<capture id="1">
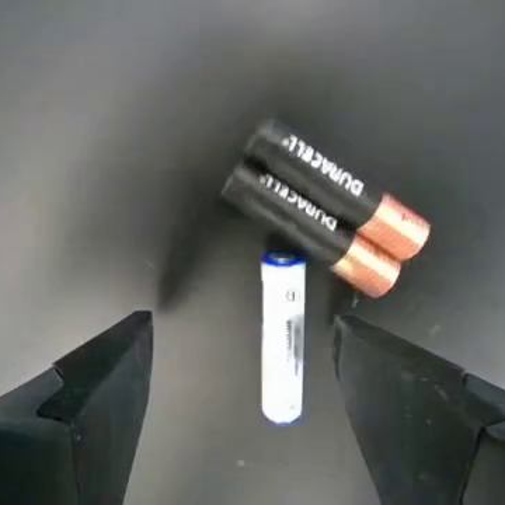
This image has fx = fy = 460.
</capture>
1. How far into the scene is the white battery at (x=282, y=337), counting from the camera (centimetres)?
10.6 centimeters
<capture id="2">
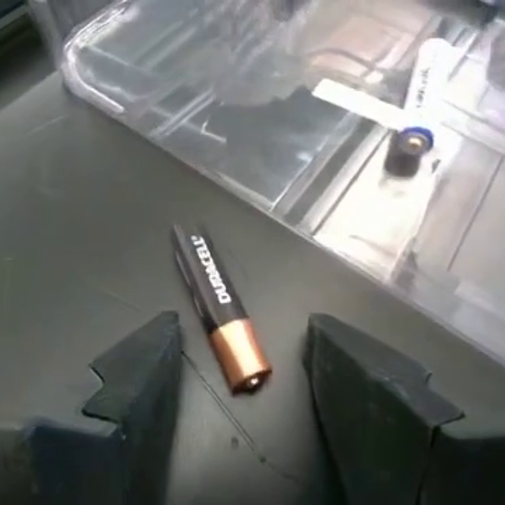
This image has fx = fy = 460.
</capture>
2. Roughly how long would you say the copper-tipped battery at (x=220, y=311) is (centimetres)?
4.5 centimeters
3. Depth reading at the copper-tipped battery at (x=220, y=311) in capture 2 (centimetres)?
10.8 centimeters
